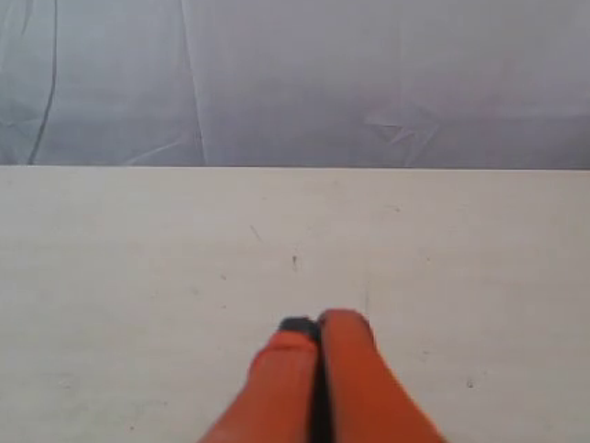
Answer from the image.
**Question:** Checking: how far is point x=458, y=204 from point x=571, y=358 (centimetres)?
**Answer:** 21.6 cm

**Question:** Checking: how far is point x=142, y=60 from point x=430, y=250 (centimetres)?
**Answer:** 43.7 cm

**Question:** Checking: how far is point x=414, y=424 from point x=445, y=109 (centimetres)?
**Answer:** 72.3 cm

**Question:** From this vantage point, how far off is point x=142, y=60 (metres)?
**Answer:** 0.798 m

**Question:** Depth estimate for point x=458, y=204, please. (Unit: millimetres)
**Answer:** 618 mm

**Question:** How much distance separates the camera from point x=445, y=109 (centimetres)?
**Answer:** 77.1 cm

